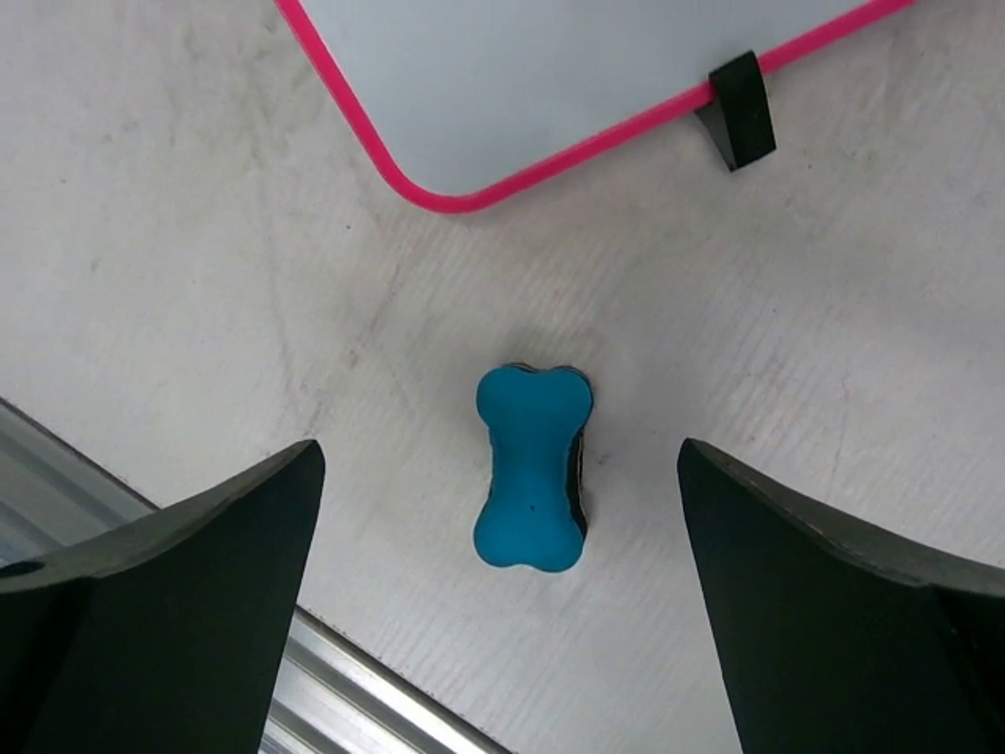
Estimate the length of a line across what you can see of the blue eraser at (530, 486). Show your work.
Real size ≈ 6.8 cm
Endpoints: (526, 565), (536, 370)
Size in pixels = √((536 - 526)² + (565 - 370)²) = 195 px
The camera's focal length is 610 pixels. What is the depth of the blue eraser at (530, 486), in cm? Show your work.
Depth = focal length · real size / size in pixels = 610 · 6.8 / 195 = 21.3 cm
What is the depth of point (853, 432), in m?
0.21
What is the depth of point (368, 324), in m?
0.24
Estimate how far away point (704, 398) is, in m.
0.22
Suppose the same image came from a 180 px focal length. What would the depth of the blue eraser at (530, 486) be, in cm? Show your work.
Depth = focal length · real size / size in pixels = 180 · 6.8 / 195 = 6.3 cm
